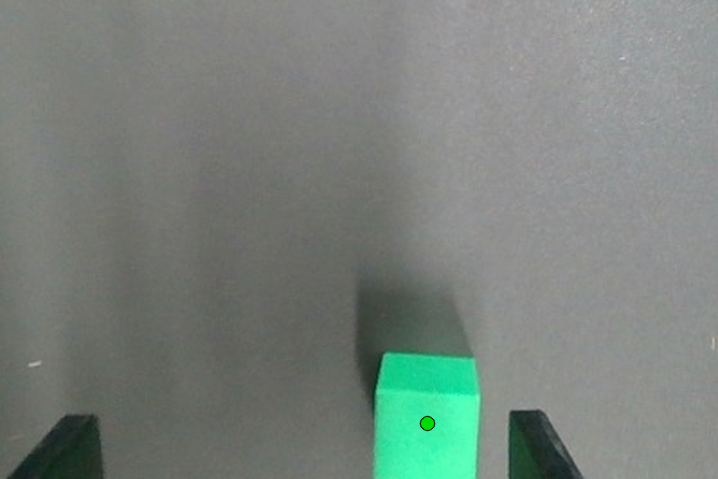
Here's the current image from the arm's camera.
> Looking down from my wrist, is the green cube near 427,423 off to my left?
Nope.
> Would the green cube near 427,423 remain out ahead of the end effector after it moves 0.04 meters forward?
Yep.
